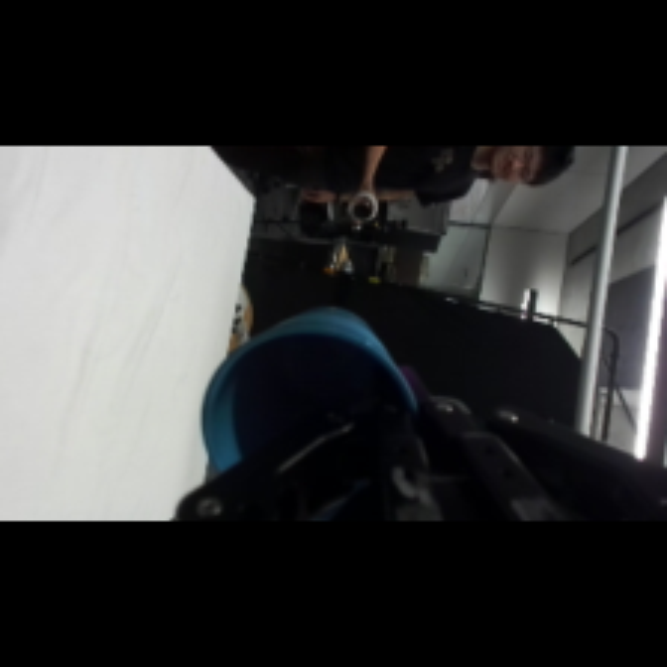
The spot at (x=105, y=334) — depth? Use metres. 0.403 m
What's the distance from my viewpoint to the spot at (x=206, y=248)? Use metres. 0.570 m
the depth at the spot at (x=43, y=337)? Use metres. 0.334 m
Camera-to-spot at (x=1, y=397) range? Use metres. 0.306 m
